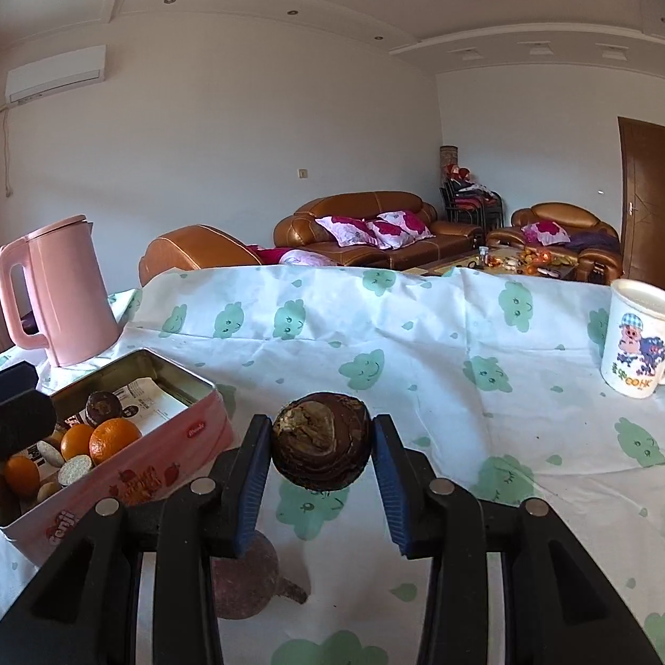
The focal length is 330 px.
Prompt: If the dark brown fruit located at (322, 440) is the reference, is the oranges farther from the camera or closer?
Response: Farther.

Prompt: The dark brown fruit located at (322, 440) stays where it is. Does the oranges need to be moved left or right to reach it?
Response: Right.

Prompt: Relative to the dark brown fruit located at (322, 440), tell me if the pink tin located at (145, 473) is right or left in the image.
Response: Left.

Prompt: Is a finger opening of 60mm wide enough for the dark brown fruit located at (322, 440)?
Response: Yes.

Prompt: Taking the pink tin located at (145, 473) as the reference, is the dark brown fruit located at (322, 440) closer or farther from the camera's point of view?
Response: Closer.

